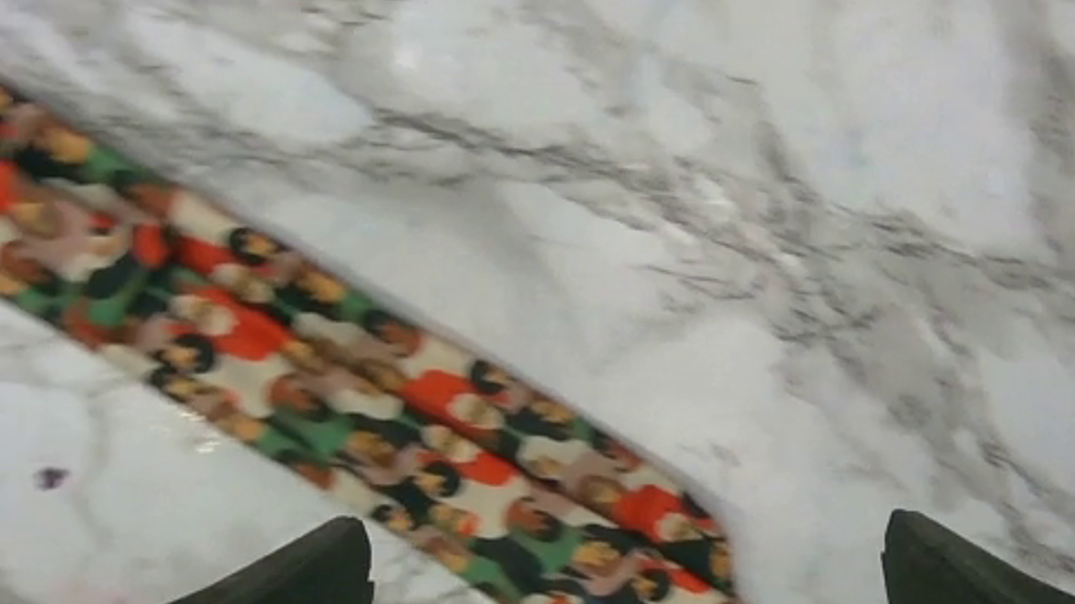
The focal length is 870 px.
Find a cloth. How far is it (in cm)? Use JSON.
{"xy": [416, 430], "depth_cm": 29.7}
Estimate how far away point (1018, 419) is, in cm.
32.7
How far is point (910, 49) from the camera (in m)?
0.290
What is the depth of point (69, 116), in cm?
26.9
